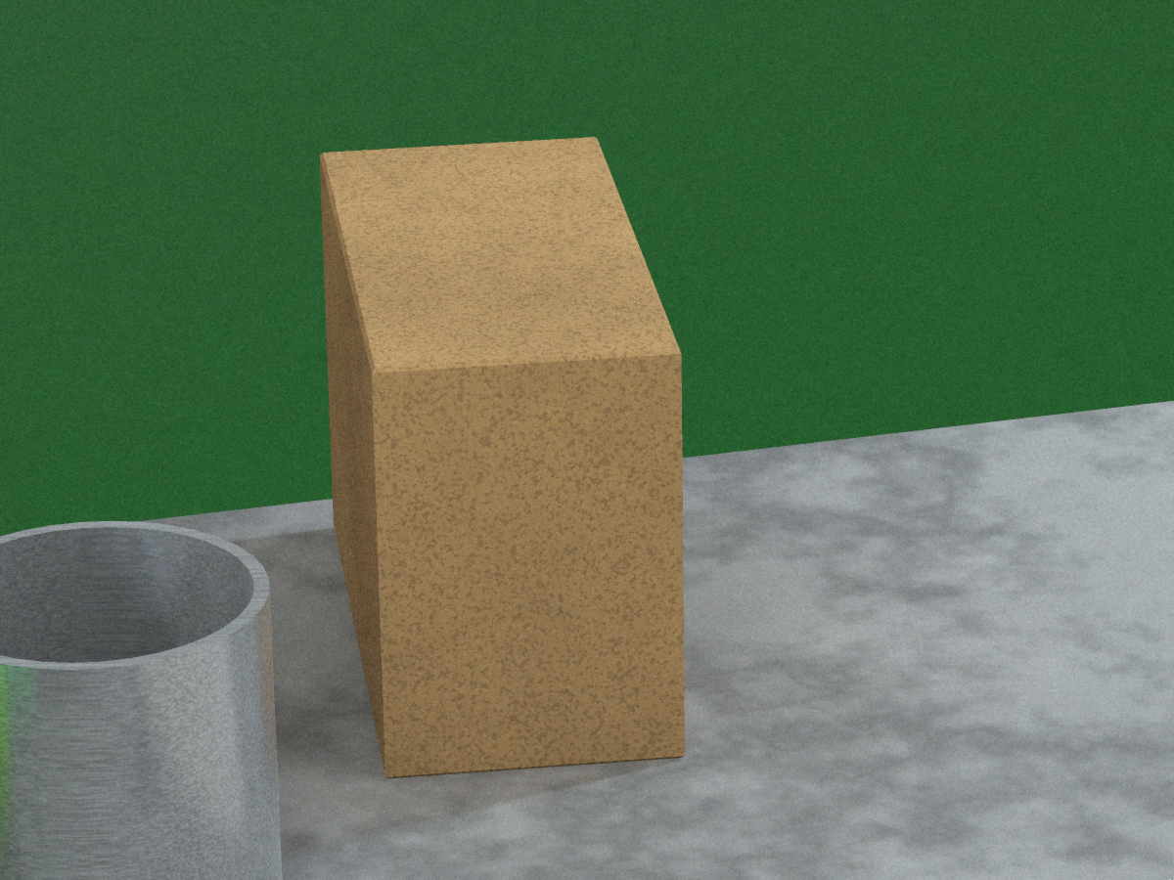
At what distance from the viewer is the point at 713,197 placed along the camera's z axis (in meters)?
3.289

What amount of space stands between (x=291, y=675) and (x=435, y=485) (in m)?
0.091

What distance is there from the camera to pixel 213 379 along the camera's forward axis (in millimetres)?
3015

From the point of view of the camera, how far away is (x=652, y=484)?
1.056m

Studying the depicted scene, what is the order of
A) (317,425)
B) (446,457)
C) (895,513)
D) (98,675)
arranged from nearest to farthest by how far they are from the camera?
(98,675)
(446,457)
(895,513)
(317,425)

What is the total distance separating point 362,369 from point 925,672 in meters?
0.148

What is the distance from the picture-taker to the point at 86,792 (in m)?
0.961

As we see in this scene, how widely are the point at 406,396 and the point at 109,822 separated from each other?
0.124 m

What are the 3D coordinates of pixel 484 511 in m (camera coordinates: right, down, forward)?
(-0.021, 0.015, 1.053)

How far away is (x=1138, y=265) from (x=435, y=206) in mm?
2074

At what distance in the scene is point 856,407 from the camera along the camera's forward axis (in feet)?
9.714

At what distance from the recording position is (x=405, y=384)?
1.040 metres

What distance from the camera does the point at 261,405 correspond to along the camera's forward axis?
2.977m

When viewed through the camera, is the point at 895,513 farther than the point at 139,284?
No

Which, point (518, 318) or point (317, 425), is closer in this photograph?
point (518, 318)

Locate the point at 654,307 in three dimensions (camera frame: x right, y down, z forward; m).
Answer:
(0.014, -0.028, 1.067)

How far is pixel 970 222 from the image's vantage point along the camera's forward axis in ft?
10.626
